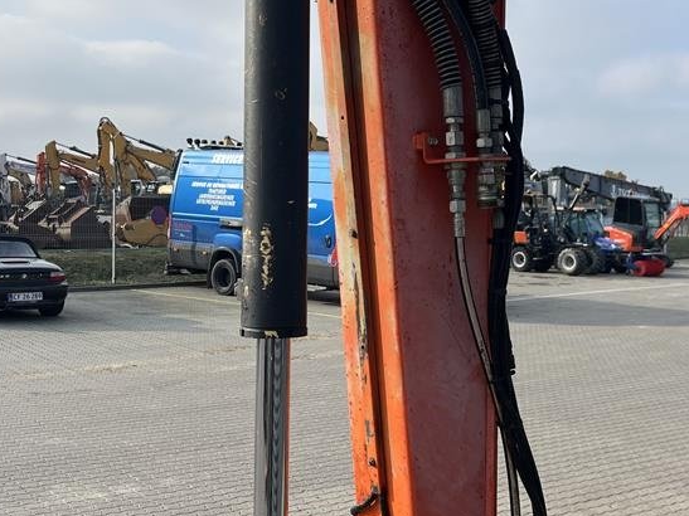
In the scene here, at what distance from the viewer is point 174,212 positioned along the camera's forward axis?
71.2 ft

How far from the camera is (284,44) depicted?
2.14 m

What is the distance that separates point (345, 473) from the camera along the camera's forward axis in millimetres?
7107

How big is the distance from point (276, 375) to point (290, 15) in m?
0.76

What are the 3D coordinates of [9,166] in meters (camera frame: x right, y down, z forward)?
(-12.34, -3.40, 38.34)

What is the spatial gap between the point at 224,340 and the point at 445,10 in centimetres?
1214

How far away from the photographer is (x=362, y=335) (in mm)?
2390

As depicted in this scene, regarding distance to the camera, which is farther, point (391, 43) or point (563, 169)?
point (563, 169)

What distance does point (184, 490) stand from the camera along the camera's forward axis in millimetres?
6706

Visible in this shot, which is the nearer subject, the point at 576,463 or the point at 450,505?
the point at 450,505

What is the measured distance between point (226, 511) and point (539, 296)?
16.4m

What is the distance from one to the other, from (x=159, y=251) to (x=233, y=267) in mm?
7480

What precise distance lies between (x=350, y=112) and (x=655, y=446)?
6399 millimetres

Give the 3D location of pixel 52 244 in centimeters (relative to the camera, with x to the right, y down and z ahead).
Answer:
(-831, -40, 2967)

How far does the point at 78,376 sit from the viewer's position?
11302mm

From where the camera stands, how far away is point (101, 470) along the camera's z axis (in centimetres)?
724

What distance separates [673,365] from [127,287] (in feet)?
42.4

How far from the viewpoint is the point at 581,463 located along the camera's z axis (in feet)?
24.3

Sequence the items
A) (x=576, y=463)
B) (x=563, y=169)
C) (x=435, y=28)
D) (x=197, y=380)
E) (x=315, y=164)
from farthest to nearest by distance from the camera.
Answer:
(x=563, y=169) → (x=315, y=164) → (x=197, y=380) → (x=576, y=463) → (x=435, y=28)

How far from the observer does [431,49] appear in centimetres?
236

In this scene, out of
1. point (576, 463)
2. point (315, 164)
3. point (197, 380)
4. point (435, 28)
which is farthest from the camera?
point (315, 164)

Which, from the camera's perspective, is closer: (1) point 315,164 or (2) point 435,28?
(2) point 435,28

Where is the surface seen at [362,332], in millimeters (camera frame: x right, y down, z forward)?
(42, 174, 2389)
